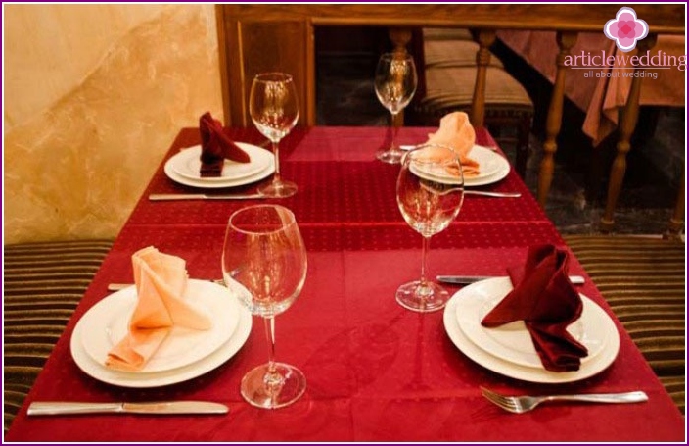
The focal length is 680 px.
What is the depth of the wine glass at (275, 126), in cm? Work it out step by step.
Edge pixels: (273, 72), (273, 198)
Actual size ≈ 24.7 cm
Size in pixels = 198 − 72 = 126 px
Distance = focal length × actual size / size in pixels = 680 × 24.7 / 126 = 133.3 cm
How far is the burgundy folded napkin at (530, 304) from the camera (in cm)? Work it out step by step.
Edge pixels: (503, 298), (587, 356)
Actual size ≈ 12.8 cm
Size in pixels = √((587 − 503)² + (356 − 298)²) = 102 px
Distance = focal length × actual size / size in pixels = 680 × 12.8 / 102 = 85.3 cm
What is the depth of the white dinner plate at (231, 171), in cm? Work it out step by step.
Edge pixels: (164, 170), (274, 162)
Actual size ≈ 22.1 cm
Size in pixels = √((274 − 164)² + (170 − 162)²) = 110 px
Distance = focal length × actual size / size in pixels = 680 × 22.1 / 110 = 136.6 cm
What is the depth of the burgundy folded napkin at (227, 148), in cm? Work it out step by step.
Edge pixels: (208, 111), (208, 177)
Actual size ≈ 13.1 cm
Size in pixels = 177 − 111 = 66 px
Distance = focal length × actual size / size in pixels = 680 × 13.1 / 66 = 135.0 cm
